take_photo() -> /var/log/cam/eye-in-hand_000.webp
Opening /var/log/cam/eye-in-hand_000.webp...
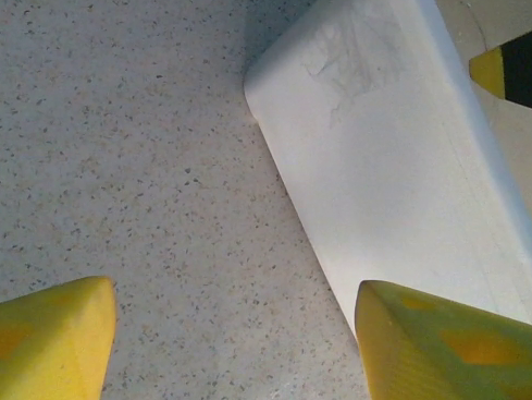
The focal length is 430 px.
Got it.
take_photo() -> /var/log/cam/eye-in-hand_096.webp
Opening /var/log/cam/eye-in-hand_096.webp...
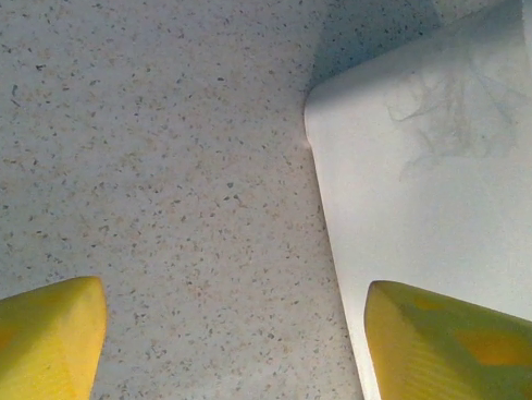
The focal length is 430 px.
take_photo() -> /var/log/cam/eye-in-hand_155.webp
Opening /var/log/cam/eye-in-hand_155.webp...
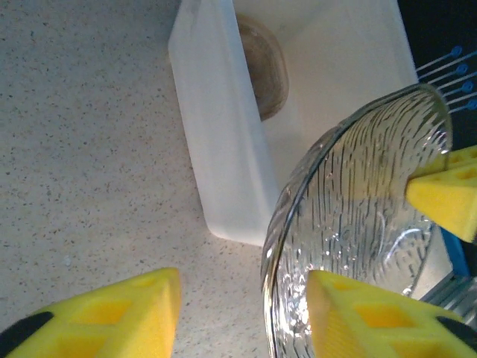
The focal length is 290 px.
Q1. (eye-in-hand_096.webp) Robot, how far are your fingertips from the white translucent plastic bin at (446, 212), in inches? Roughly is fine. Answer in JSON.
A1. {"result_in": 6}

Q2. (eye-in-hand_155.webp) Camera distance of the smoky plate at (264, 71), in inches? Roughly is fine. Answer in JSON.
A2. {"result_in": 17}

